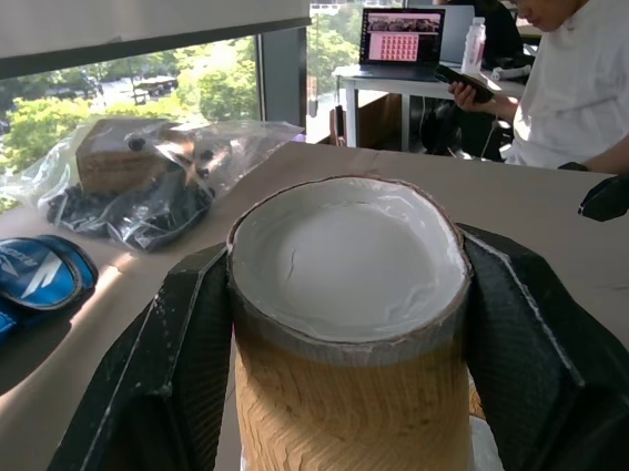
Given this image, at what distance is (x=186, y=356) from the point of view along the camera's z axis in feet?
0.21

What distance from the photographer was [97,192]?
48.6 centimetres

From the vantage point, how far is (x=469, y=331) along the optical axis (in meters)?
0.09

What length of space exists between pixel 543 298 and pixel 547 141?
1.10m

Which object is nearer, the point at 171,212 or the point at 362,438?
the point at 362,438

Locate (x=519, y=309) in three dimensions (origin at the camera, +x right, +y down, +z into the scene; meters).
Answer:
(0.031, 0.011, 0.068)

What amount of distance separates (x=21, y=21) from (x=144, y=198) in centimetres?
38.2

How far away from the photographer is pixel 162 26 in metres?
0.87

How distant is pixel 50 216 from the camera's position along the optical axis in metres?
0.48

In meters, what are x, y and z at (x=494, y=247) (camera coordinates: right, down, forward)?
(0.033, 0.002, 0.081)

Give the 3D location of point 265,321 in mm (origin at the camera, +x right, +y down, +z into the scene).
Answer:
(-9, 16, 81)

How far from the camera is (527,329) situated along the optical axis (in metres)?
0.07

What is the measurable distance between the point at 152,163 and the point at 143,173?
0.01m

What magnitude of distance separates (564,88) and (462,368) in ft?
3.57

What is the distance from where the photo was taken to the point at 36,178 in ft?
1.63

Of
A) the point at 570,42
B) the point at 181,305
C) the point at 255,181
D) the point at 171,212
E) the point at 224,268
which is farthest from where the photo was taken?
the point at 570,42

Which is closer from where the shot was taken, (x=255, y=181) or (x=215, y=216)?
(x=215, y=216)

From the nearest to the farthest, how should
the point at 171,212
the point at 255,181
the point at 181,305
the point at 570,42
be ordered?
the point at 181,305 < the point at 171,212 < the point at 255,181 < the point at 570,42

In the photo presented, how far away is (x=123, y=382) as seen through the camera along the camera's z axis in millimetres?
60

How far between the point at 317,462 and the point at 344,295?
0.113 feet

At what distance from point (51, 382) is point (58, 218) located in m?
0.24

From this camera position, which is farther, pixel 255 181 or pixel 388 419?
pixel 255 181

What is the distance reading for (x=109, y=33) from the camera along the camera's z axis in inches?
29.72
